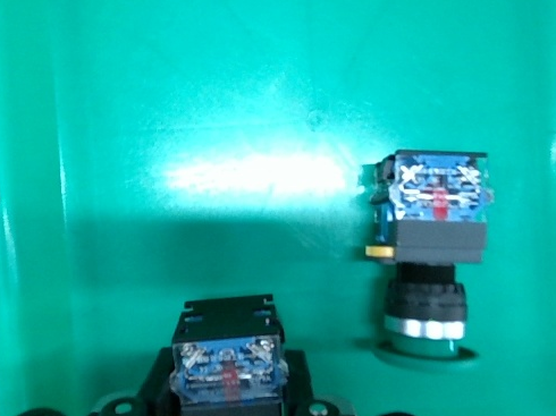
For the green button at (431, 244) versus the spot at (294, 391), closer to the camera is the spot at (294, 391).
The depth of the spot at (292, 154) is 0.181 metres.
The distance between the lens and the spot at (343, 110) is 0.183 metres.
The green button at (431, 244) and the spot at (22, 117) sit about 0.156 metres from each other.
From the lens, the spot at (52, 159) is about 0.172 metres away.
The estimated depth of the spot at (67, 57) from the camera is 0.176 metres.
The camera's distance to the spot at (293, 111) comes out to 0.182 metres.
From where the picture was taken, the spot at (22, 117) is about 0.161 metres away.
